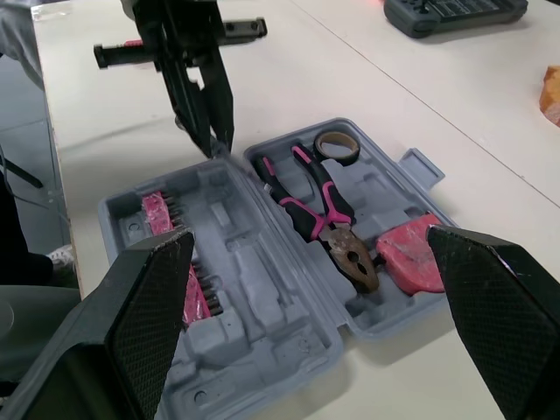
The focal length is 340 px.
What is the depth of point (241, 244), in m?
0.270
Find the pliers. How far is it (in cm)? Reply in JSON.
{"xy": [346, 249], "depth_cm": 25.8}
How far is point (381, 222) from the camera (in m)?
0.278
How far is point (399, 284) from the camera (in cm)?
24.8
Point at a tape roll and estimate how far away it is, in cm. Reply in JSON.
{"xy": [333, 137], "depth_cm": 34.4}
